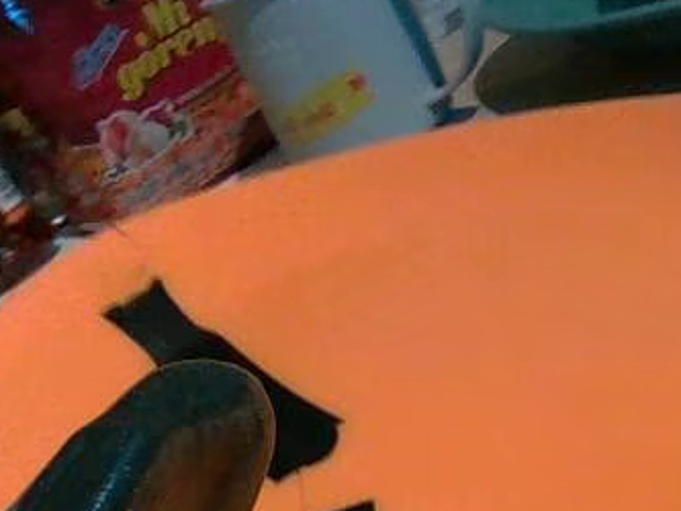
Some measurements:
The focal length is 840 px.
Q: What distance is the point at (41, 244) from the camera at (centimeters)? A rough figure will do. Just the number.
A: 43
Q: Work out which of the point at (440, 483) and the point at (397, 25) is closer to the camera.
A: point at (440, 483)
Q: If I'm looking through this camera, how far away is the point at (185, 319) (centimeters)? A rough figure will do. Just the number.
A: 20
